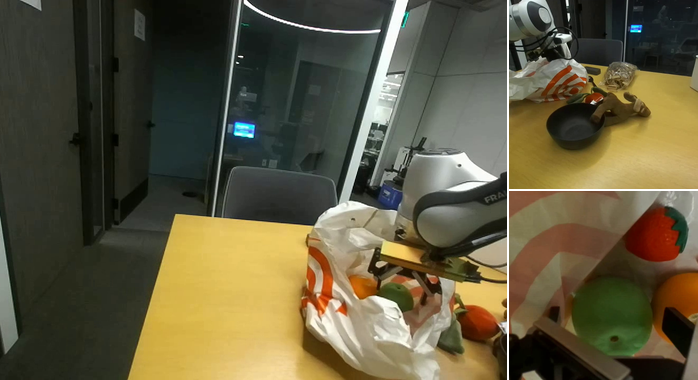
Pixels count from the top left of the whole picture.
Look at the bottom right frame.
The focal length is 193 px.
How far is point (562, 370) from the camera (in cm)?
9.4
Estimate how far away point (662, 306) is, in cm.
18.6
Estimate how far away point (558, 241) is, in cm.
17.6
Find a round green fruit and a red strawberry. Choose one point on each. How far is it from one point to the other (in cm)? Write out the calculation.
Round green fruit: pixel (611, 304), depth ≈ 17.2 cm
Red strawberry: pixel (654, 236), depth ≈ 15.9 cm
Difference in the image plane ≈ 6.6 cm
Depth difference = 17.2 − 15.9 = 1.3 cm
Total distance = √(difference in the image plane² + depth difference²) = √(6.6² + 1.3²) = 6.7 cm
